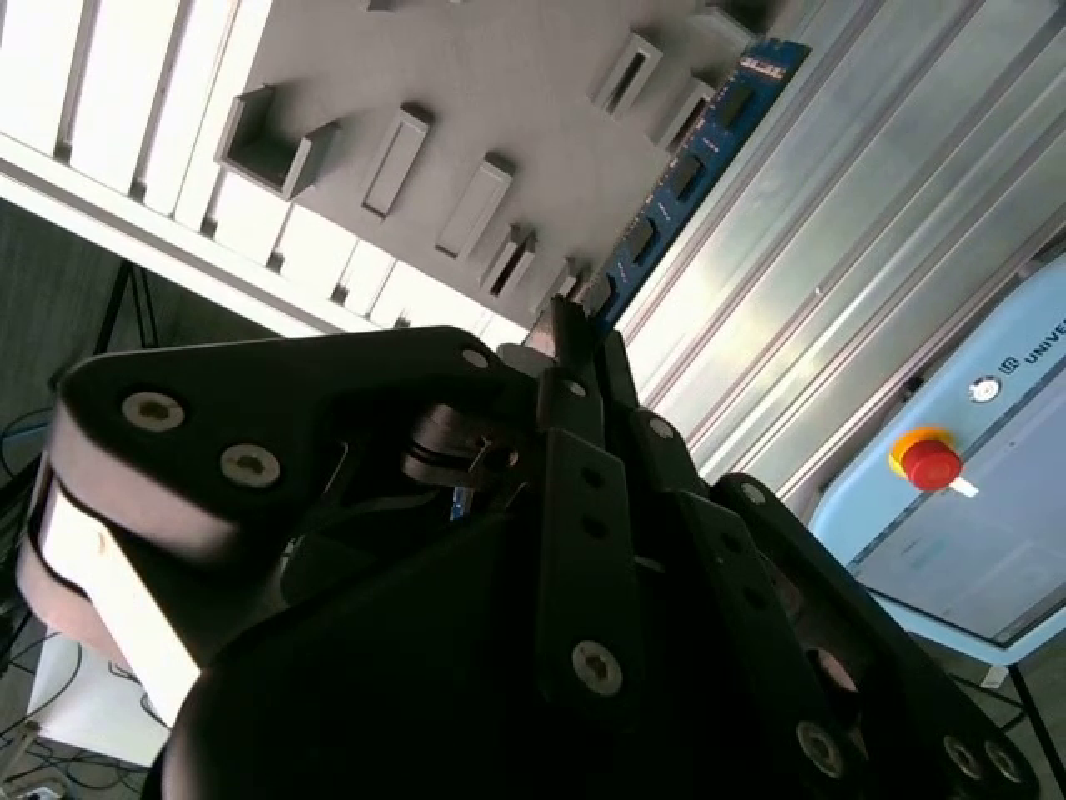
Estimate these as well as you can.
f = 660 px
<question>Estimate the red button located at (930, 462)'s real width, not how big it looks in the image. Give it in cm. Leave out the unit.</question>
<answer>2.8</answer>
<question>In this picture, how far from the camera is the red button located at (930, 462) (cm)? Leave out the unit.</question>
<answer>37.0</answer>
